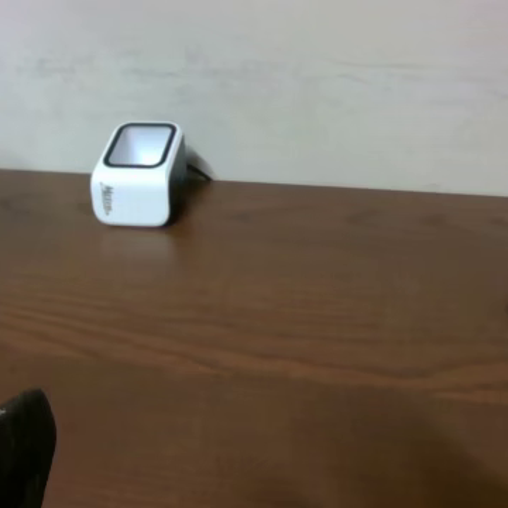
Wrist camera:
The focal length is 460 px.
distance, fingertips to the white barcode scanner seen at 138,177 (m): 0.426
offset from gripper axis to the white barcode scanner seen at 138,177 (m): 0.144 left; 0.057 down
